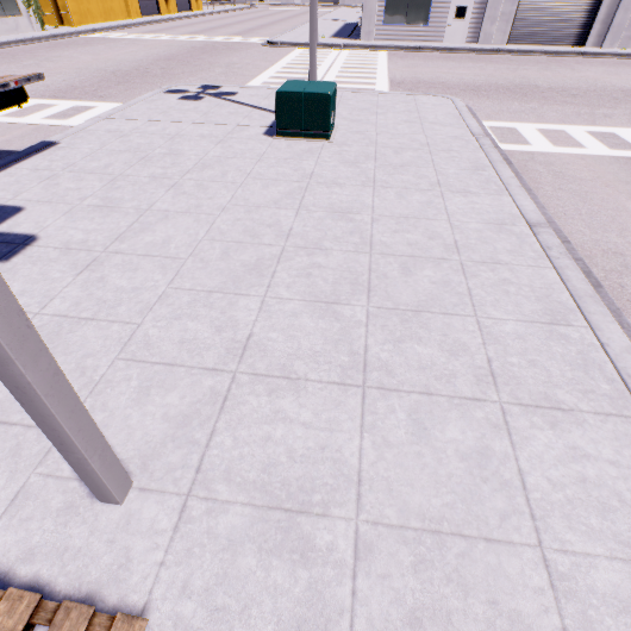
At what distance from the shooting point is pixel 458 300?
4675 millimetres

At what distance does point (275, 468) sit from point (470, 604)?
5.08 feet

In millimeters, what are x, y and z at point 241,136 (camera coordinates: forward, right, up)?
(9898, -1882, 4476)

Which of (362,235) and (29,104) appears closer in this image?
(362,235)

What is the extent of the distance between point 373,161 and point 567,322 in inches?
221

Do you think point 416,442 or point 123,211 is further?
point 123,211

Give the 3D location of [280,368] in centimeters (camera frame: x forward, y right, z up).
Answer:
(375, -35, -54)

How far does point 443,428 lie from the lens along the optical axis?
324 cm

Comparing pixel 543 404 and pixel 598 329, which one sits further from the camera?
pixel 598 329

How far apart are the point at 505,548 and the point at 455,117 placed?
12.1 metres

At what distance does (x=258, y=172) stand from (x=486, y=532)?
7.32 metres

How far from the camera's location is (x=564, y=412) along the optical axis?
3400 millimetres

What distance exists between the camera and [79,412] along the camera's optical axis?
7.08 feet

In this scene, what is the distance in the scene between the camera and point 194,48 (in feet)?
84.6

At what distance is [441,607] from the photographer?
2229 millimetres

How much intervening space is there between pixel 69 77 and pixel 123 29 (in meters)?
24.8

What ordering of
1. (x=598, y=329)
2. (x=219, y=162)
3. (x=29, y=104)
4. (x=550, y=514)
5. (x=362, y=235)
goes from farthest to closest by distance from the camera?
1. (x=29, y=104)
2. (x=219, y=162)
3. (x=362, y=235)
4. (x=598, y=329)
5. (x=550, y=514)

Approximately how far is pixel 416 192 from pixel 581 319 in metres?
3.85

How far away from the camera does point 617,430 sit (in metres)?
3.26

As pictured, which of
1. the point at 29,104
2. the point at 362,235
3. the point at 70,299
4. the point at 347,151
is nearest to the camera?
the point at 70,299

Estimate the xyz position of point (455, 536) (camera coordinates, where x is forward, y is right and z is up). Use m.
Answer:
(2.55, 0.97, -1.54)

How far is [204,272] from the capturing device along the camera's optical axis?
5053 millimetres

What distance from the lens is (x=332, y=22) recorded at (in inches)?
1691
